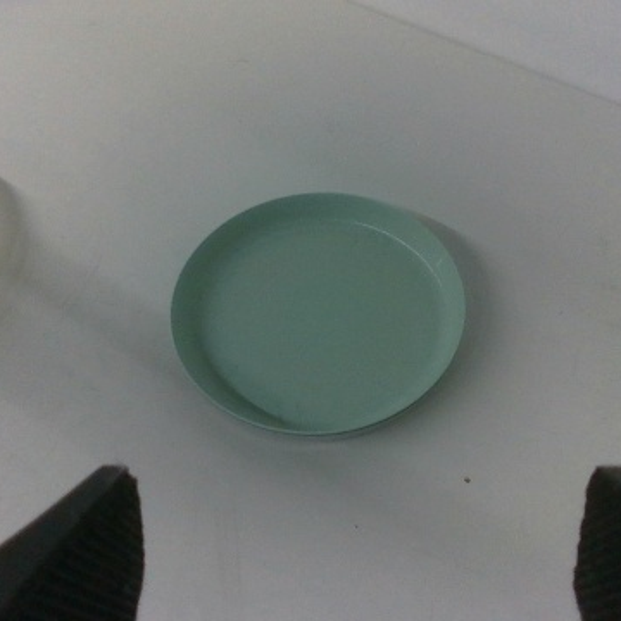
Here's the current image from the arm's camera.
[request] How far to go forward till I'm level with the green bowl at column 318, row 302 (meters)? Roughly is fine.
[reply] Close to 0.38 meters.
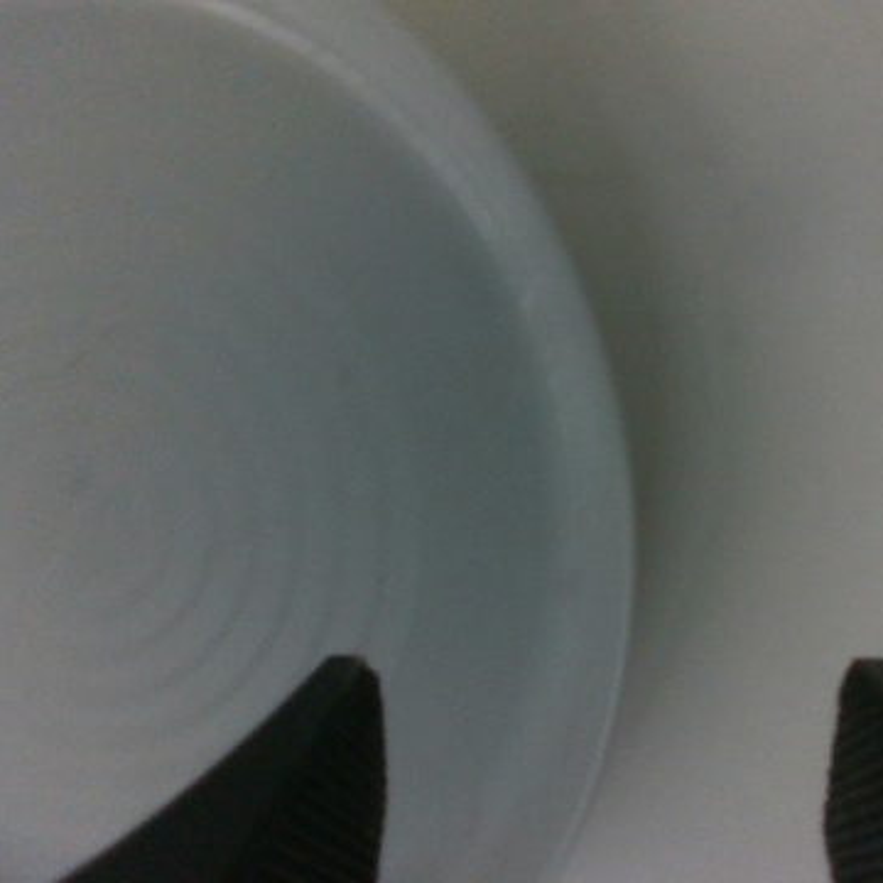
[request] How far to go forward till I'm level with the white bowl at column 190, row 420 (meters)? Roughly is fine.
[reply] Close to 0.07 meters.
